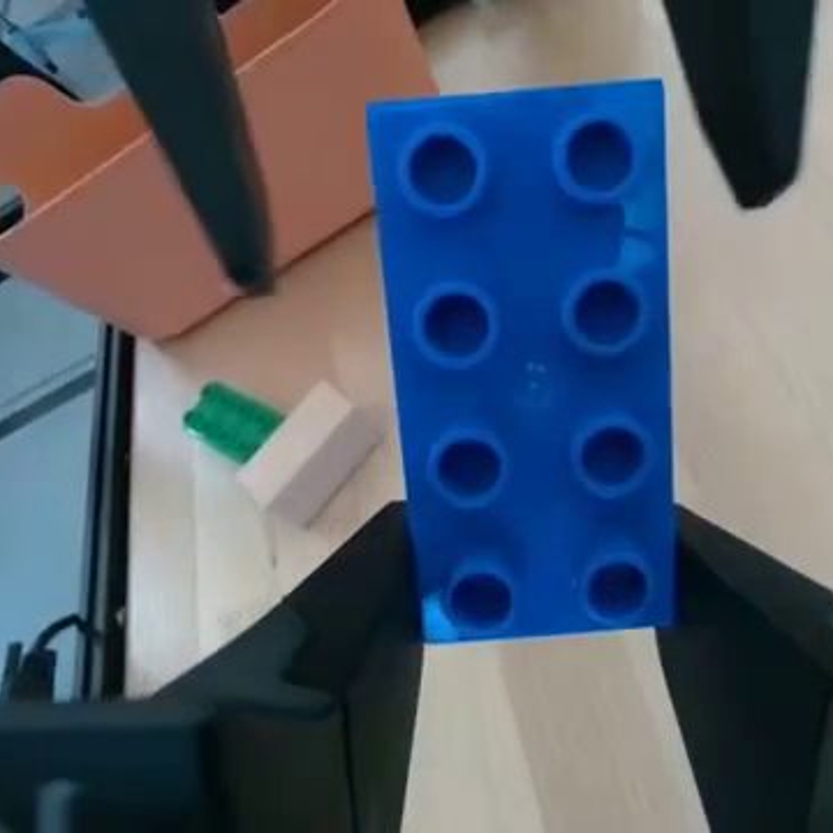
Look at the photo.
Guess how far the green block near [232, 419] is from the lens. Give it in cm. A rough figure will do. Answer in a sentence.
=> The green block near [232, 419] sits about 37cm away.
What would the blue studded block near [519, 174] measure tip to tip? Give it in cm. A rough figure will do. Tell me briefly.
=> Roughly 6cm at its longest.
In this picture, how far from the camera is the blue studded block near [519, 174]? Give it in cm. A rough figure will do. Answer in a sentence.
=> It's 8cm away.
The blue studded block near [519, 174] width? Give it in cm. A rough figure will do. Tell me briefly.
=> Best guess: 3cm.
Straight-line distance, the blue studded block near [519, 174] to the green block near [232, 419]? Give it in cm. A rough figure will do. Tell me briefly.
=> 32cm or so.
